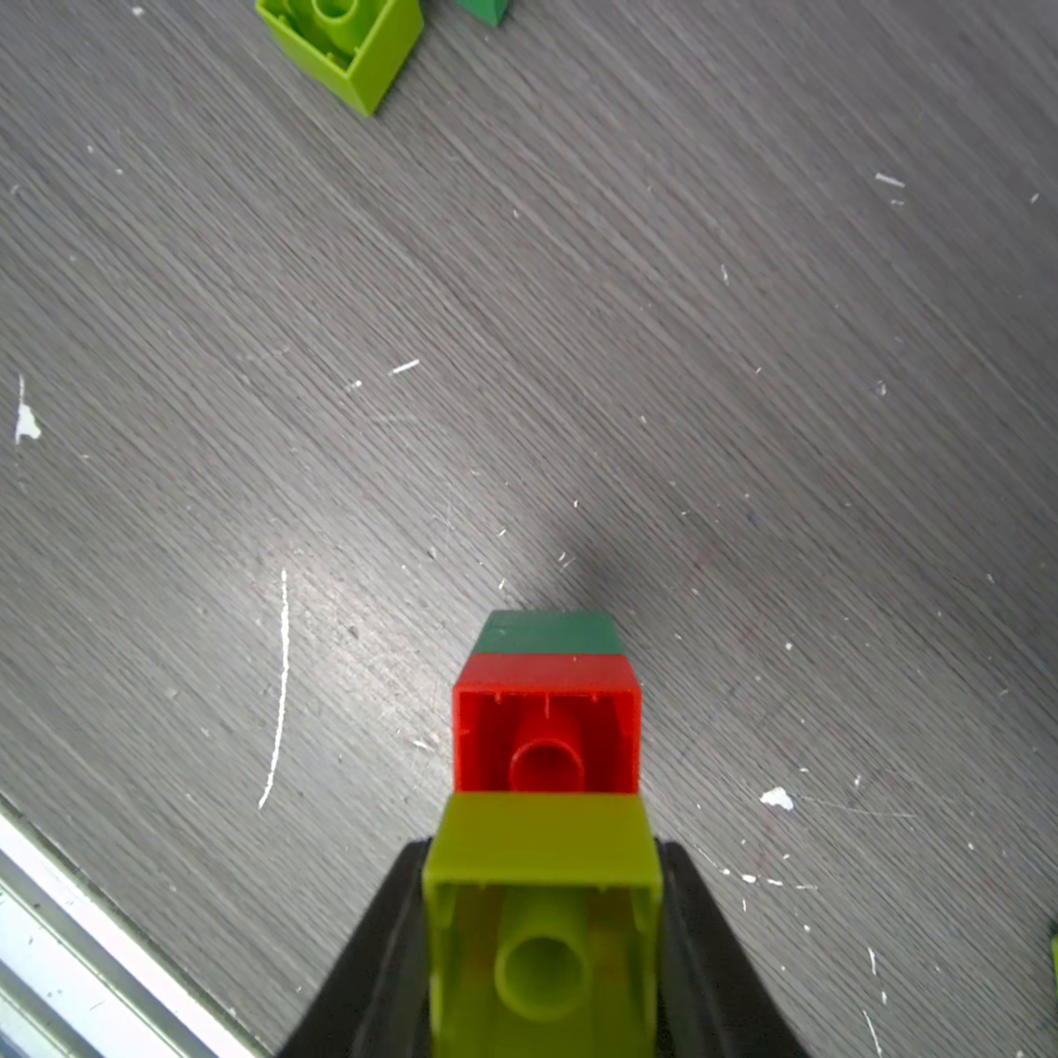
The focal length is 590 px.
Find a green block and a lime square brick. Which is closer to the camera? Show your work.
Green block: at (541, 879), depth ≈ 7.7 cm
Lime square brick: at (347, 41), depth ≈ 17.1 cm
Compare the depths: 7.7 < 17.1
Answer: green block
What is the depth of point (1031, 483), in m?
0.19
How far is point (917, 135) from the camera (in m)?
0.18
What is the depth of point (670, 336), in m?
0.19
